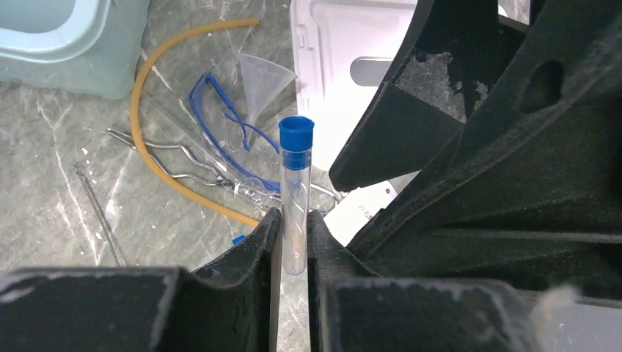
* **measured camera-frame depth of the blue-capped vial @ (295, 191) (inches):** 5
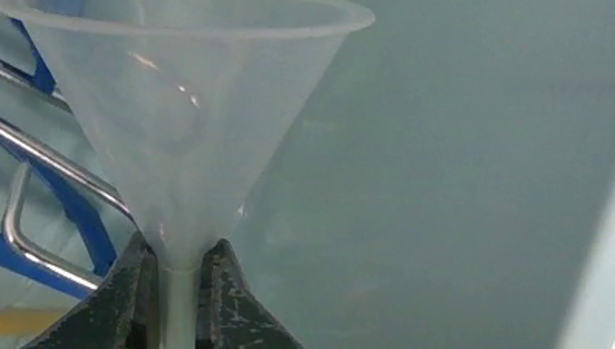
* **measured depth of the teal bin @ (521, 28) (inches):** 5
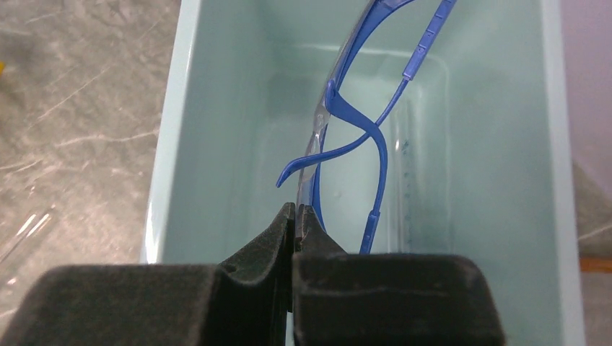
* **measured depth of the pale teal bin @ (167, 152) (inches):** 6
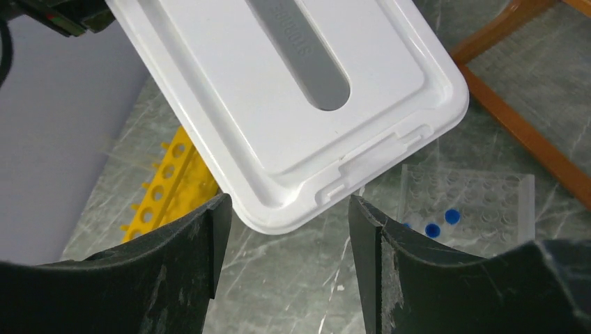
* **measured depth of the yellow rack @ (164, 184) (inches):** 16
